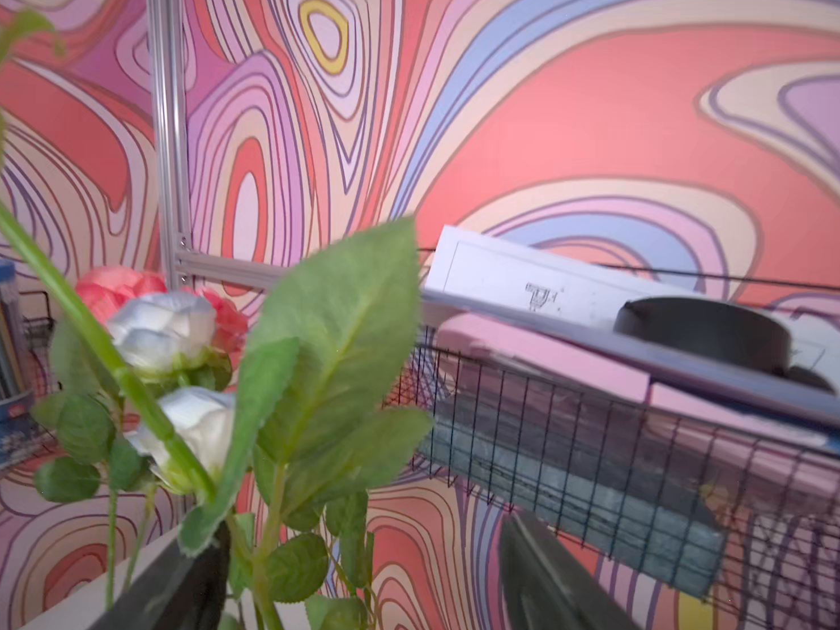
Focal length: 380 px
left or right from the fingertips to the white rose @ (161, 327)	left
forward gripper travel left to the white rose @ (161, 327) (centimetres)	17
